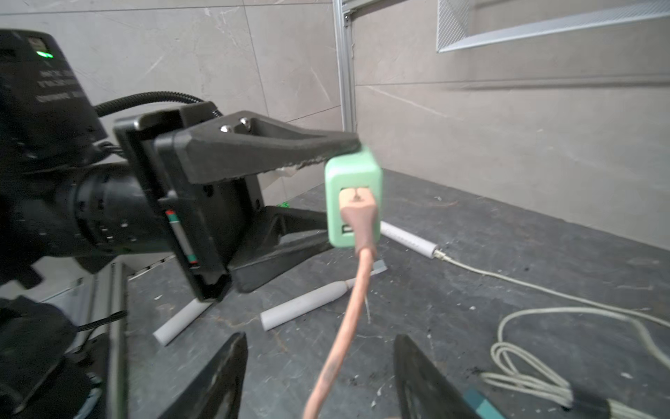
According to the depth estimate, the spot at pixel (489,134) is 0.50 metres from the camera.
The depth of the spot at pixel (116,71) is 0.44 metres.
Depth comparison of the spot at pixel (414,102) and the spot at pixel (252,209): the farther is the spot at pixel (414,102).
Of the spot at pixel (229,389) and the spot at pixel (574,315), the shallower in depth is the spot at pixel (229,389).
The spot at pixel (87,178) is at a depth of 0.13 metres.
